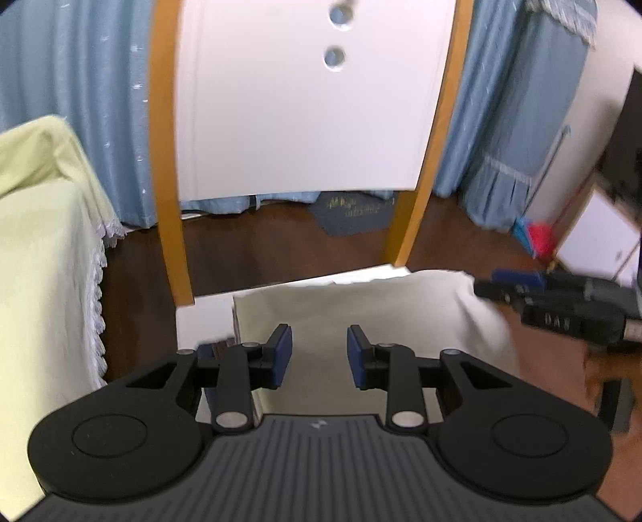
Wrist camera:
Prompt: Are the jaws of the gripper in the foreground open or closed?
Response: Open

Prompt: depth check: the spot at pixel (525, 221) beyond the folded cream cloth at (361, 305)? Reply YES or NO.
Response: YES

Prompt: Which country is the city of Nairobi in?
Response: Nairobi is in Kenya.

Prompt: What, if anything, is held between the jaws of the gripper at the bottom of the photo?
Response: Nothing

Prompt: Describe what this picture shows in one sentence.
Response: A black gripper is in front of a chair with a white back and wooden frame that has a cream cloth on its seat, with blue curtains behind it and a second gripper held by a hand on the right.

